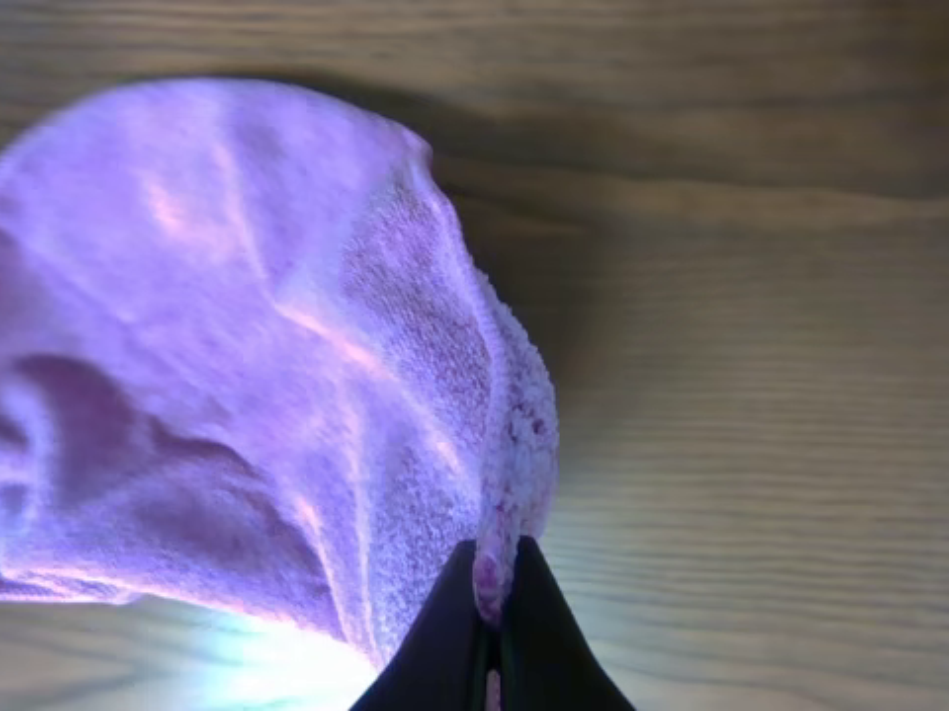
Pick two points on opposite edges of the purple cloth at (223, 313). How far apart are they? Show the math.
Real size ≈ 19.5 cm
Endpoints: (182, 599), (258, 82)
Apparent size = √((258 − 182)² + (599 − 82)²) = 523 px
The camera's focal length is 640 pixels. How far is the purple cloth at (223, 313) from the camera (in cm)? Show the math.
Depth = focal length × real size ÷ apparent size = 640 × 19.5 ÷ 523 = 23.9 cm
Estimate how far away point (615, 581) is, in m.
0.240
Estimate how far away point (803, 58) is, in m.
0.231
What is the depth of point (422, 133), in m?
0.247
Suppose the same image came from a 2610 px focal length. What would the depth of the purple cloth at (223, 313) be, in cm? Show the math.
Depth = focal length × real size ÷ apparent size = 2610 × 19.5 ÷ 523 = 97.3 cm
